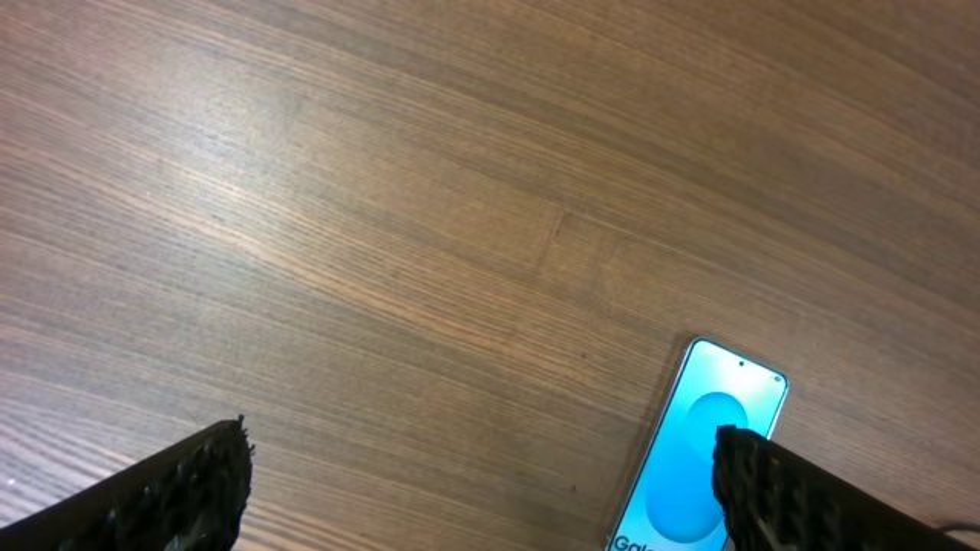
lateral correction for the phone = right
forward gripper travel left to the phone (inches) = 7
